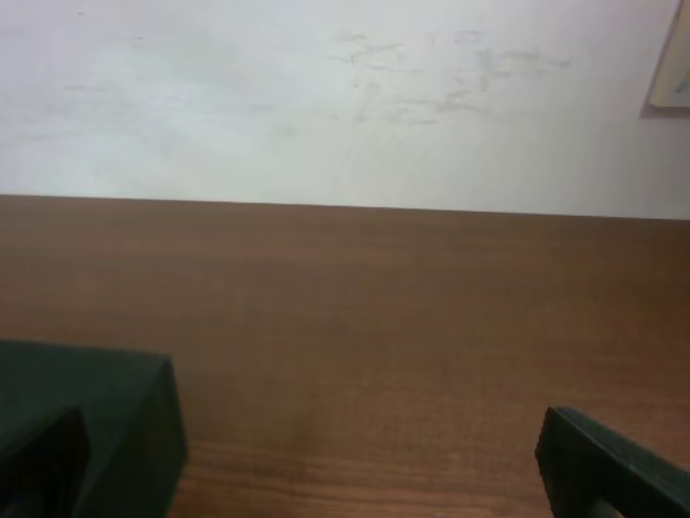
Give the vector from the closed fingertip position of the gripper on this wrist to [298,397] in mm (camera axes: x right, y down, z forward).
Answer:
(-26, 63, 232)

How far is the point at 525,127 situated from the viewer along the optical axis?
570mm

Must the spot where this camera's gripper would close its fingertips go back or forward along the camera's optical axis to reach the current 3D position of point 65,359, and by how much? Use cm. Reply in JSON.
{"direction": "forward", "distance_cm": 13.4}

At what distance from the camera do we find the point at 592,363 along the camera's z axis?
376 mm

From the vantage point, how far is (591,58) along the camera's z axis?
531 millimetres

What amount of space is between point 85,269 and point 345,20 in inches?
15.24

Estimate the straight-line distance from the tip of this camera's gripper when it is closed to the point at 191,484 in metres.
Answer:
0.212

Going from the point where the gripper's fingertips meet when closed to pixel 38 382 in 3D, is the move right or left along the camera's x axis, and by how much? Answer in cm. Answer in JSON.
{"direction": "left", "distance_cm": 14.1}

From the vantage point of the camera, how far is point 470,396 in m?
0.337

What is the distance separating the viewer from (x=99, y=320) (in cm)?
39.1

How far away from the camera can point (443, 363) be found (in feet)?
1.200

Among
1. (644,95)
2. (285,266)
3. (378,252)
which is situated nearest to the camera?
(285,266)

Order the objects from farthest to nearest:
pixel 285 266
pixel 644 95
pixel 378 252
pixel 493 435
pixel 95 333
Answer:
pixel 644 95
pixel 378 252
pixel 285 266
pixel 95 333
pixel 493 435

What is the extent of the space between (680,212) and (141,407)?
0.674 metres

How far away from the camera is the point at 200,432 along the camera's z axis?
0.296 metres

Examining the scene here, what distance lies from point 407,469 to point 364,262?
0.245m

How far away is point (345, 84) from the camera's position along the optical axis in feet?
1.803

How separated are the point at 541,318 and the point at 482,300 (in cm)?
5.2

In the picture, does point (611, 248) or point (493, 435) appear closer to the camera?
point (493, 435)

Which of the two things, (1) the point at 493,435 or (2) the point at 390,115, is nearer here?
(1) the point at 493,435

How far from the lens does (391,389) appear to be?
338 mm

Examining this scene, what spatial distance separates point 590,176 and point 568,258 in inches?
5.59

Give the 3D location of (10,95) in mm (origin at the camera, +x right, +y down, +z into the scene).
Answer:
(-426, -208, 560)

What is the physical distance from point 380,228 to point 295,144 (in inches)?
5.94

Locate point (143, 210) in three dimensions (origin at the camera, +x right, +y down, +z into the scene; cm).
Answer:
(-26.2, -6.2, 58.7)

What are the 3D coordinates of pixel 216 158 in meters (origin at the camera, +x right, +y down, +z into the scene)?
(-0.168, -0.130, 0.598)

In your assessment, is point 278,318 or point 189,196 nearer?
point 278,318
